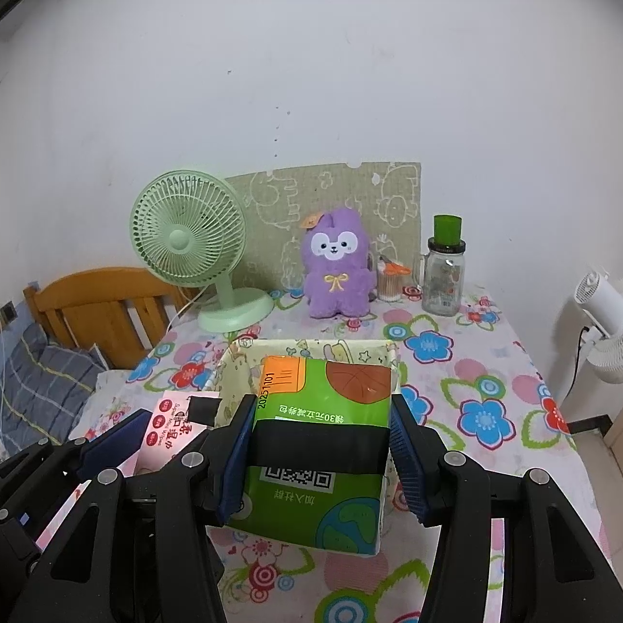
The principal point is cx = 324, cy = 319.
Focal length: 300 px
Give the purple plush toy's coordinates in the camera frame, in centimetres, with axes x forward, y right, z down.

54.5, 3.2, -8.6

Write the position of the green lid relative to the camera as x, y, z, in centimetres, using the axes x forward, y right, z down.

46.2, 21.5, -17.4

